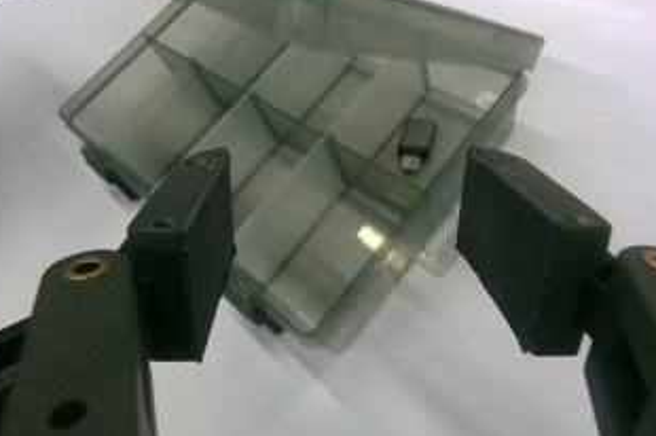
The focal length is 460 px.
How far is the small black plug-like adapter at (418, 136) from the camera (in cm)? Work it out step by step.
Real size ≈ 2.6 cm
Endpoints: (407, 169), (424, 119)
Apparent size = √((424 - 407)² + (169 - 119)²) = 53 px
Depth = focal length · real size / apparent size = 460 · 2.6 / 53 = 22.6 cm
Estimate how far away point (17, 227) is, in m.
0.274
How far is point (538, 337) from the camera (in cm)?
8.2
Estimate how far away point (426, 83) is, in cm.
22.5
